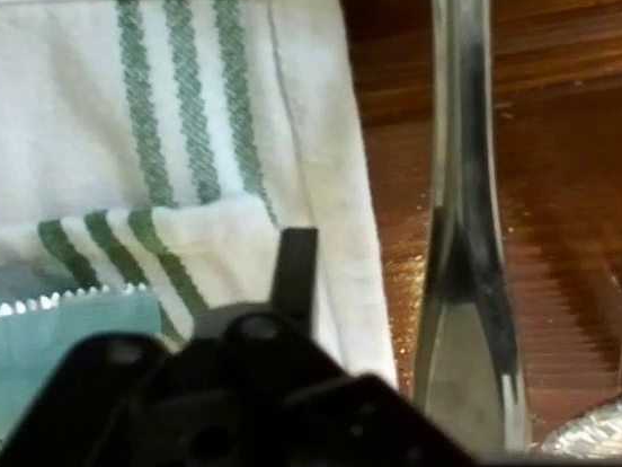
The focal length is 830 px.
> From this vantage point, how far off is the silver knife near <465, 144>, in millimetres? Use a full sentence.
The camera is separated from the silver knife near <465, 144> by 162 mm.
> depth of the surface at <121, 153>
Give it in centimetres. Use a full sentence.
From where the picture was taken, the surface at <121, 153> is about 20.1 cm away.
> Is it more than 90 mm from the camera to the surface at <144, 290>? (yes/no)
yes
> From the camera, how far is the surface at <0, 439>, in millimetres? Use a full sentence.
The surface at <0, 439> has a depth from the camera of 206 mm.
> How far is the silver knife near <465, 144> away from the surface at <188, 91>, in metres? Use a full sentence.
The real-world distance between the silver knife near <465, 144> and the surface at <188, 91> is approximately 0.070 m.
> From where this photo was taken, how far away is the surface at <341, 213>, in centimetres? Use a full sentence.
The range from the camera to the surface at <341, 213> is 21.6 cm.
